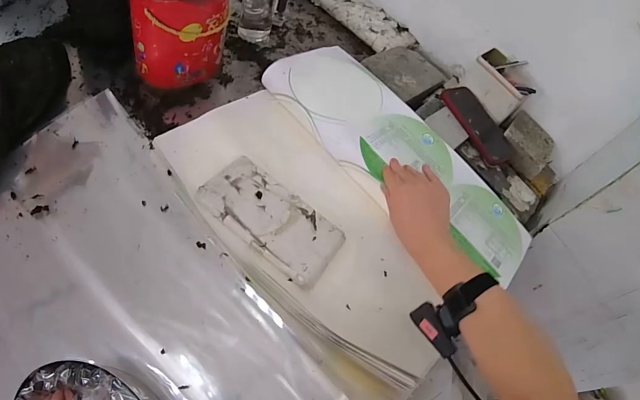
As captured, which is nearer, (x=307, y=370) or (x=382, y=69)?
(x=307, y=370)

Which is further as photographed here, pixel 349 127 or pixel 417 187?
pixel 349 127

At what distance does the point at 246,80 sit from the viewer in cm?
64.3

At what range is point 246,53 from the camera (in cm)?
68.0

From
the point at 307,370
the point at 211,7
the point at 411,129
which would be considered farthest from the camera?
the point at 411,129

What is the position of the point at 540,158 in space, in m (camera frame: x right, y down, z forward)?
(0.417, -0.083, 0.625)

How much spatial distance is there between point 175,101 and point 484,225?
1.743 ft

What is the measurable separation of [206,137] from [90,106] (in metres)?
0.23

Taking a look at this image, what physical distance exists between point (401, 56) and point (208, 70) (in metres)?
0.38

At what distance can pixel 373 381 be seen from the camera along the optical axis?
1.365 feet

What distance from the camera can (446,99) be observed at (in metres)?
0.63

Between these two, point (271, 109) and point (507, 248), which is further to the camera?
point (271, 109)

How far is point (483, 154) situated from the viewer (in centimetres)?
62.0

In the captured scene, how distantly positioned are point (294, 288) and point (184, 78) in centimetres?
38.9

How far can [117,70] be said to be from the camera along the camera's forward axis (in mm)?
588

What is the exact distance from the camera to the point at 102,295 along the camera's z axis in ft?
1.35

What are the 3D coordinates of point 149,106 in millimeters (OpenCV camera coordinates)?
(-282, -158, 570)

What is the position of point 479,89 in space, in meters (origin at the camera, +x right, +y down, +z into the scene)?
(0.307, -0.216, 0.664)

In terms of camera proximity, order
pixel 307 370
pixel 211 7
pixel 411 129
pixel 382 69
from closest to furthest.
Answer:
1. pixel 307 370
2. pixel 211 7
3. pixel 411 129
4. pixel 382 69

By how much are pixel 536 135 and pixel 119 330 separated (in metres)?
0.77

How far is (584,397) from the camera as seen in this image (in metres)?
0.84

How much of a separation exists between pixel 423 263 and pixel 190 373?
0.31m

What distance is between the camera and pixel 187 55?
1.780 ft
